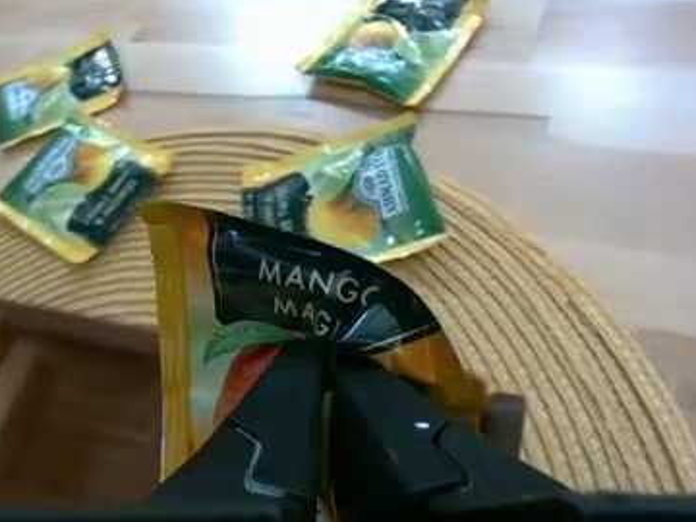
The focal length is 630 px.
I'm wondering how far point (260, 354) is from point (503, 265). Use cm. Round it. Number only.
14
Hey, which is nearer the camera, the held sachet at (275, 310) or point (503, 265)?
held sachet at (275, 310)
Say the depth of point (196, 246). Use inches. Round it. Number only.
4
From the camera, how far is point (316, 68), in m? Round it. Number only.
0.30
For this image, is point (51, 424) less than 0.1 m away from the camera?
No
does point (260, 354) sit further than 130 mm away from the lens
No
